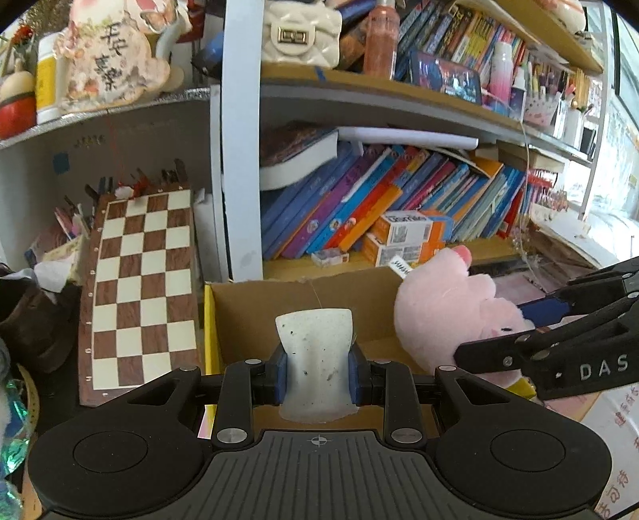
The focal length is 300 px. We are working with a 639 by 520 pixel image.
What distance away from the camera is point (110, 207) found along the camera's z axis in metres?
0.334

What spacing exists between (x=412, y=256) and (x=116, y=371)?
1.546ft

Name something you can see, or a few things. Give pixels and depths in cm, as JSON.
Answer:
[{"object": "chessboard", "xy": [139, 280], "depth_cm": 29.9}, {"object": "white speckled sponge", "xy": [315, 355], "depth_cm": 13.2}, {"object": "open cardboard box", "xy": [255, 315], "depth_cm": 32.3}, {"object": "bookshelf", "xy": [239, 140], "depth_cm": 28.7}]

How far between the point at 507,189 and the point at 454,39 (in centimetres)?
37.4

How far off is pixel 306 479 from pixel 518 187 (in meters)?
0.774

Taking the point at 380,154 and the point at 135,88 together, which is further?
the point at 380,154

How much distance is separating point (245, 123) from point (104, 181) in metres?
0.357

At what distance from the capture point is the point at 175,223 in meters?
0.345

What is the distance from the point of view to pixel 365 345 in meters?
0.394

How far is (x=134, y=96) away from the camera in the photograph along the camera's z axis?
21.7 cm

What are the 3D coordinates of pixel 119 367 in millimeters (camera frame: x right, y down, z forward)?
(-209, 95, 249)

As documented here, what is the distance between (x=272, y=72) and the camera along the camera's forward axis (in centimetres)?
27.3

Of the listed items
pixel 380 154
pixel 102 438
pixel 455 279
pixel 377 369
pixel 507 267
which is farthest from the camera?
pixel 507 267

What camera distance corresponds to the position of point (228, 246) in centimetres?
35.7

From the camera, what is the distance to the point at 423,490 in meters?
0.042

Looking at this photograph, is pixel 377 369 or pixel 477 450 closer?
pixel 477 450

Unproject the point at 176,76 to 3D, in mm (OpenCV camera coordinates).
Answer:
(-164, -227, 254)

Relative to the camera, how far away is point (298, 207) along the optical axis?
45.4 centimetres
